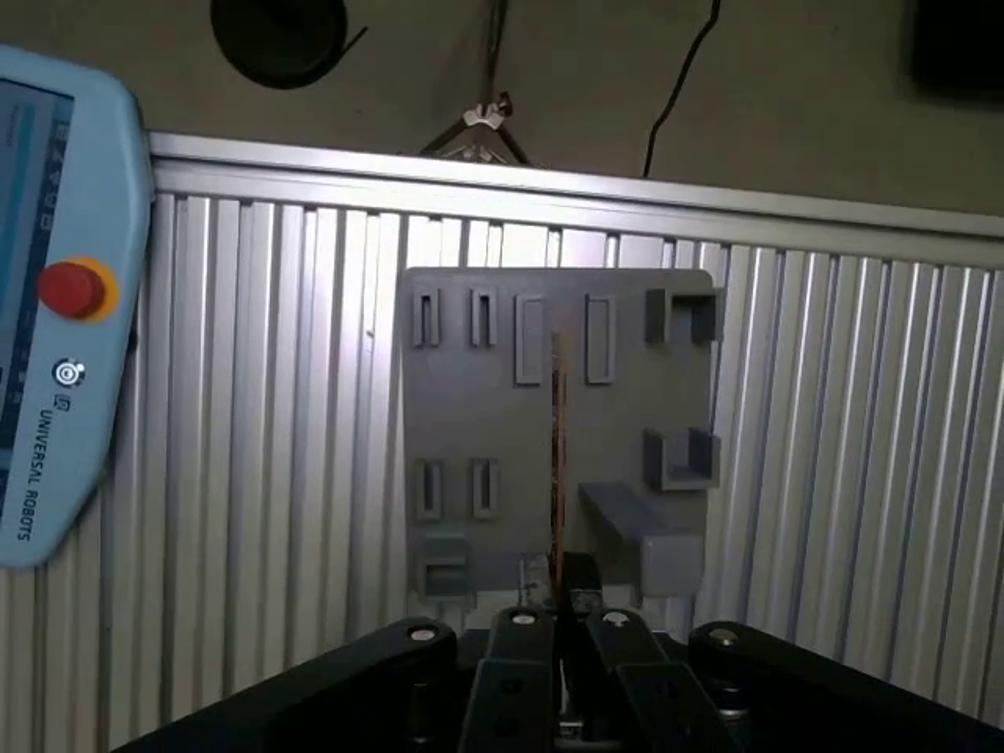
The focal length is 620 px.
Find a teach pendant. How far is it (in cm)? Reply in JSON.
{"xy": [47, 314], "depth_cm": 34.8}
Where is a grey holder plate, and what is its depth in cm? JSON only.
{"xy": [472, 408], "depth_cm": 40.3}
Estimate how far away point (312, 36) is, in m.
1.125
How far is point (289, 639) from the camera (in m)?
0.413
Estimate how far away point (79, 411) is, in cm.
35.5
